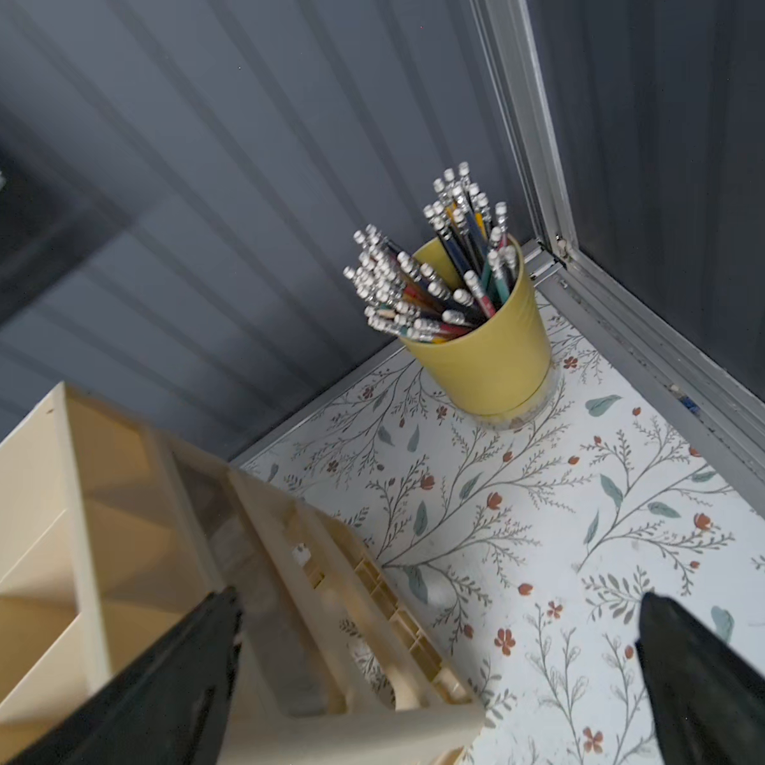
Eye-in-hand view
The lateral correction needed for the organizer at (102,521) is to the left.
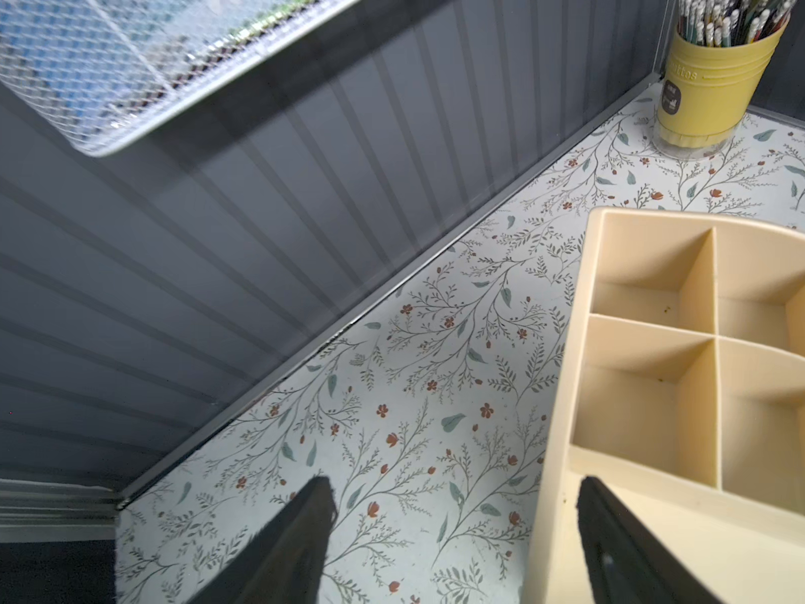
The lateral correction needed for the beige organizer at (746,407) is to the right.
